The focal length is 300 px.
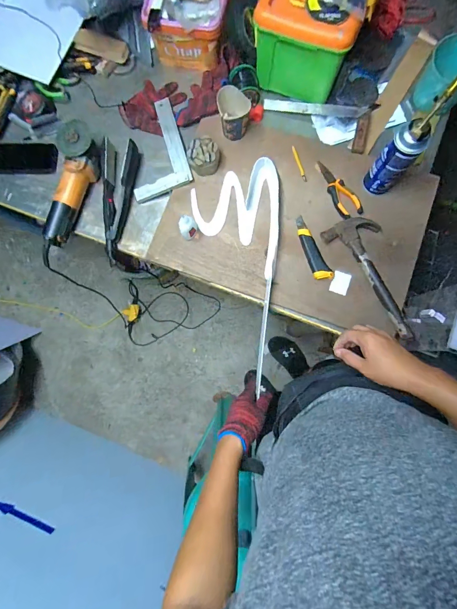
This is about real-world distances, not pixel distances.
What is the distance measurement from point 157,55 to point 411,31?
0.661 meters

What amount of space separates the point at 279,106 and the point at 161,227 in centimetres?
43.8

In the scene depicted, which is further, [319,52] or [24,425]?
[24,425]

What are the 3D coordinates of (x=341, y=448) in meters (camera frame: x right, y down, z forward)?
(0.127, 0.161, 0.339)

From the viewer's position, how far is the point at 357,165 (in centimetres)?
75.2

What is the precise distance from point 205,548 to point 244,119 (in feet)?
2.625

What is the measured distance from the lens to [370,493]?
27.5 centimetres

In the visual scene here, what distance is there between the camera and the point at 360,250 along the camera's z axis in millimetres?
685

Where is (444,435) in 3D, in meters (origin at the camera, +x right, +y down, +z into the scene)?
(0.220, 0.133, 0.308)

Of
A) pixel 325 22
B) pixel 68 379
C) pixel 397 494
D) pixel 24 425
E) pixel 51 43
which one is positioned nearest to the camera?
pixel 397 494

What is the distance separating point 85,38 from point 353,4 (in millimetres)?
667

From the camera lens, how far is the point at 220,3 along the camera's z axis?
0.690 metres

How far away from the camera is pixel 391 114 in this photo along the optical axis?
75.4 cm

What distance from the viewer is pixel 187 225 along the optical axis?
67.0cm

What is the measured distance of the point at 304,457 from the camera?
0.353m

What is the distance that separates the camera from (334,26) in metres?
0.589

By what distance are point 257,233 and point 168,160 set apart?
0.311 metres

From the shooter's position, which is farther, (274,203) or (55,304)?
(55,304)

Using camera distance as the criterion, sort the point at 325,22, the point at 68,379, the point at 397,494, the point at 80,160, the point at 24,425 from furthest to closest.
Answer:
the point at 68,379 → the point at 24,425 → the point at 80,160 → the point at 325,22 → the point at 397,494

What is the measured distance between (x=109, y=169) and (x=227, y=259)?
37.5 centimetres

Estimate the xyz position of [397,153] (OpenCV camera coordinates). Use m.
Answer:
(0.326, -0.291, 0.584)

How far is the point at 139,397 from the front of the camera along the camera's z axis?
53.57 inches

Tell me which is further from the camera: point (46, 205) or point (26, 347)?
point (26, 347)
